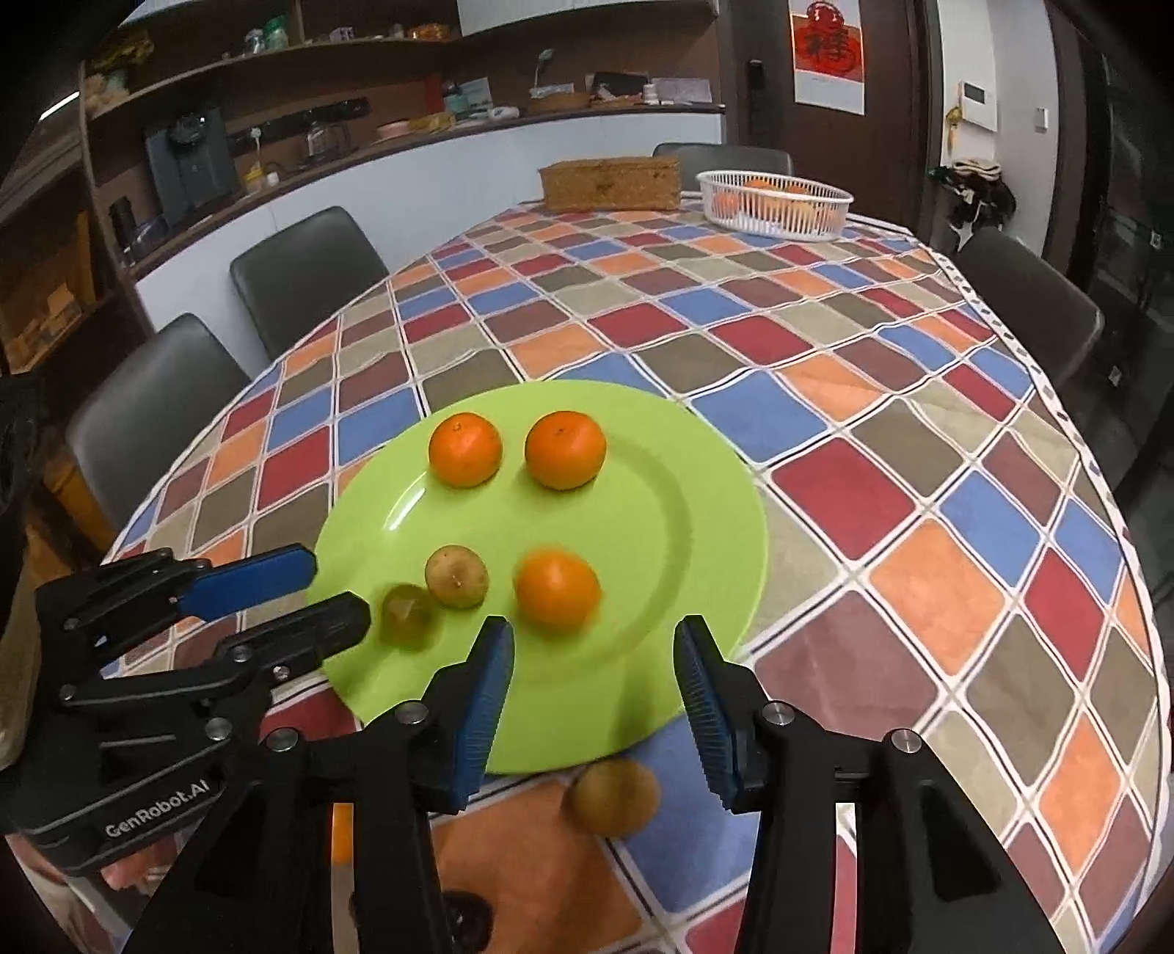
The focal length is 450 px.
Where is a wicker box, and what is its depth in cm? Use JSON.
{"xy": [610, 184], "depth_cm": 64.2}
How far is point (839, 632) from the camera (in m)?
0.164
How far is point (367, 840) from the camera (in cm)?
4.5
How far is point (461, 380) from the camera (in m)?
0.319
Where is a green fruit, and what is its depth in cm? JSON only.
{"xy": [408, 615], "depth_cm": 15.8}
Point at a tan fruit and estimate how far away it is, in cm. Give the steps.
Pixel: (457, 577)
Endpoints: (457, 544), (457, 610)
Size in the image = 610 − 544 = 66 px
Physical size ≈ 2.7 cm
Depth = focal length × physical size ÷ size in the image = 450 × 2.7 ÷ 66 = 18.4 cm
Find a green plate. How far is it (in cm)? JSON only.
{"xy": [661, 514], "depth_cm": 20.8}
